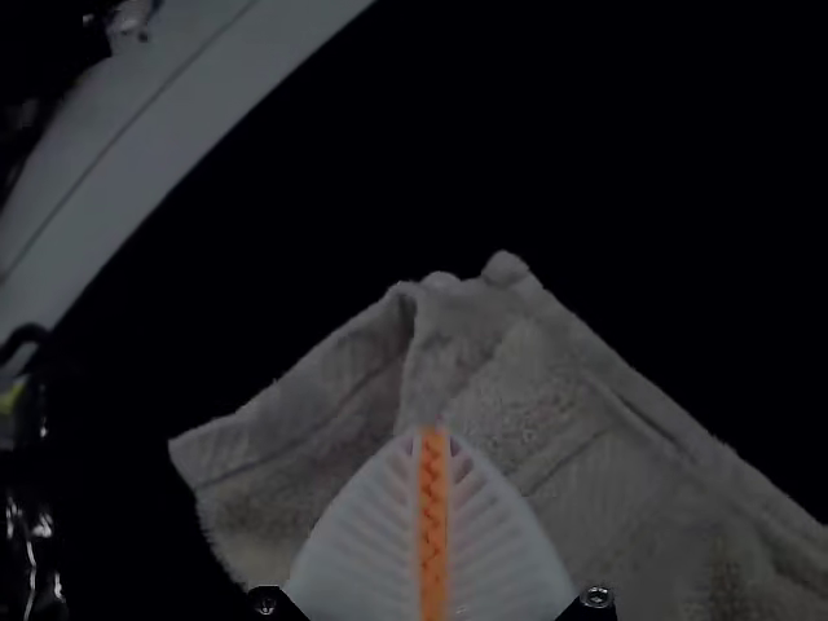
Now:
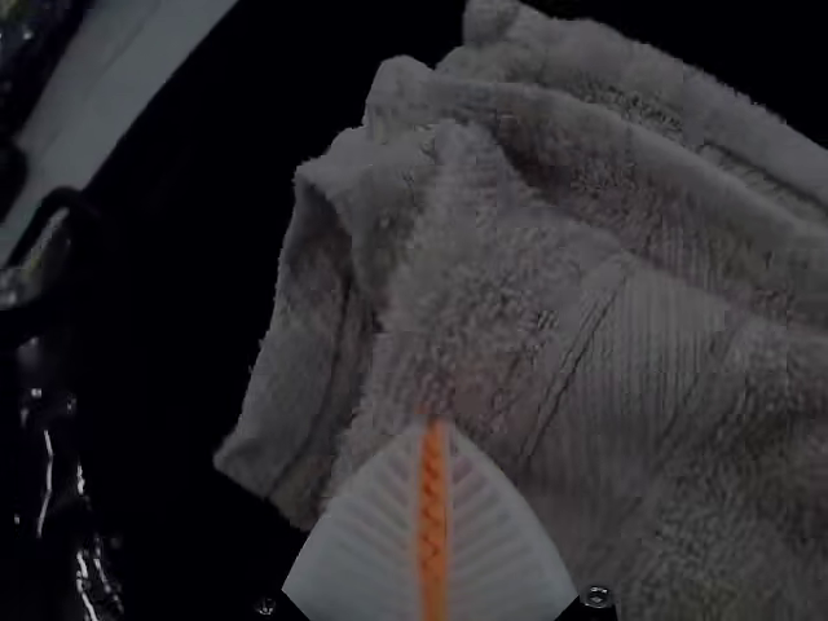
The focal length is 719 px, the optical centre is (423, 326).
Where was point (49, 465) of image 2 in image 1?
[34, 570]
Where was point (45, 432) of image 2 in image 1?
[30, 544]
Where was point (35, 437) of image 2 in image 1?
[21, 547]
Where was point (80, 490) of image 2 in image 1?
[61, 593]
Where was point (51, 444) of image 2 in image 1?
[35, 554]
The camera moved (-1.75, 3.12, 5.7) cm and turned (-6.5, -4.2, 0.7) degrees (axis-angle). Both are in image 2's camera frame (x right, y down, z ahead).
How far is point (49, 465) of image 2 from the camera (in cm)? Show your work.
Match in image 1: (34, 570)
Lens distortion: too large to triangulate
Estimated depth ≈ 22.5 cm
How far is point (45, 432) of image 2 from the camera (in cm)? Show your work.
Match in image 1: (30, 544)
Lens distortion: too large to triangulate
Estimated depth ≈ 23.3 cm
